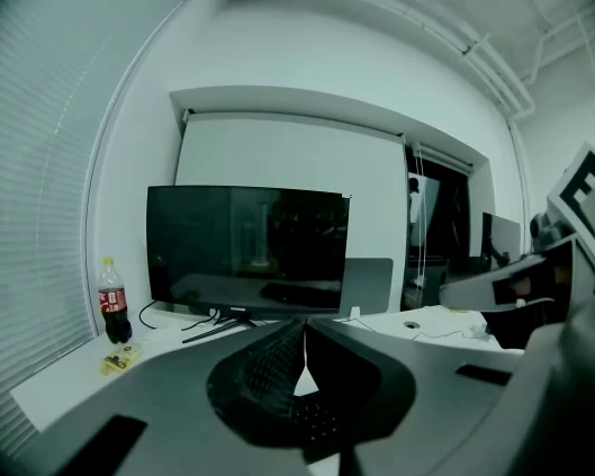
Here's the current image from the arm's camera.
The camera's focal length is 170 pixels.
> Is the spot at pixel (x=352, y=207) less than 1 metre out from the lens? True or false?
True.
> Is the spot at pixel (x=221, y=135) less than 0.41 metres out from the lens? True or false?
False.
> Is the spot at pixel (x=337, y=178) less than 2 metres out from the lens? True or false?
True.
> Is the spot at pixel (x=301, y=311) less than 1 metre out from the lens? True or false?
True.
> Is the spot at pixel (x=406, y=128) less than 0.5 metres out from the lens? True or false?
False.
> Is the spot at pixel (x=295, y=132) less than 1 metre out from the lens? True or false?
True.
